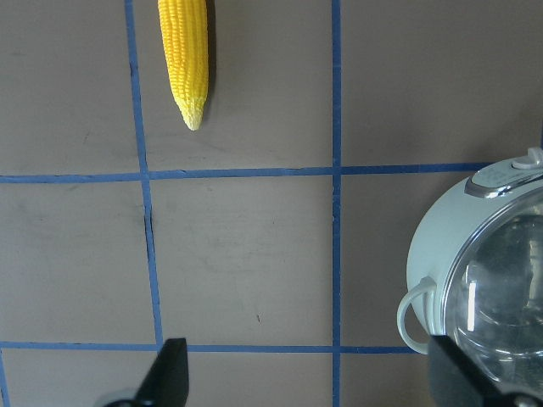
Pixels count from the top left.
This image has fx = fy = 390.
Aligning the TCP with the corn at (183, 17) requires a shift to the left.
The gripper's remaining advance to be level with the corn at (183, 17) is 0.28m.
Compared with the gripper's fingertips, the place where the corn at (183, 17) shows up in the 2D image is higher.
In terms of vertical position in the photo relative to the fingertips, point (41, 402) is further down.
